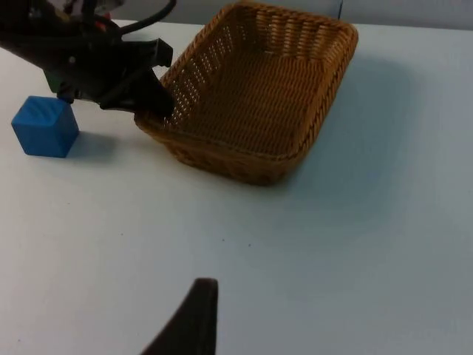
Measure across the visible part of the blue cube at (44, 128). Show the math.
Actual span ≈ 6.7 cm
Endpoints: (42, 155), (48, 98)
Span in the image = √((48 - 42)² + (155 - 98)²) = 57 px
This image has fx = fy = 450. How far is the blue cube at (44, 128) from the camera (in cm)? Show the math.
Distance from the camera = focal length · actual span / span in the image = 450 · 6.7 / 57 = 52.9 cm
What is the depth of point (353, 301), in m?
0.418
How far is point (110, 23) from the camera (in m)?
0.447
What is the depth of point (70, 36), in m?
0.398
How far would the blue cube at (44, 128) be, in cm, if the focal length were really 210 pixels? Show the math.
Distance from the camera = focal length · actual span / span in the image = 210 · 6.7 / 57 = 24.7 cm
